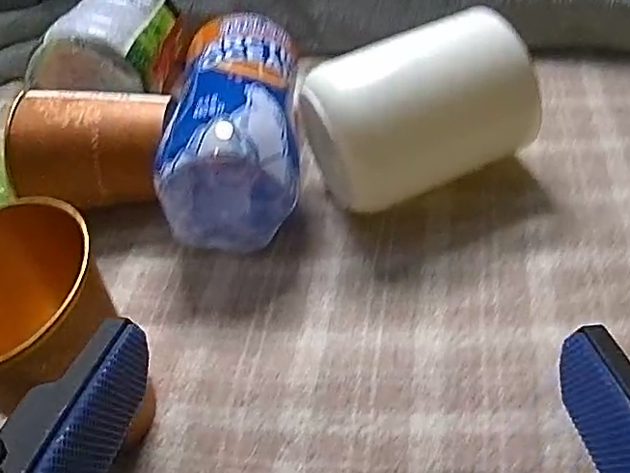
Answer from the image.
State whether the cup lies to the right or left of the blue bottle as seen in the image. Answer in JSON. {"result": "left"}
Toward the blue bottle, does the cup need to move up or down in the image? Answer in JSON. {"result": "up"}
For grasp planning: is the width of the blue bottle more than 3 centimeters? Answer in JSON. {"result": true}
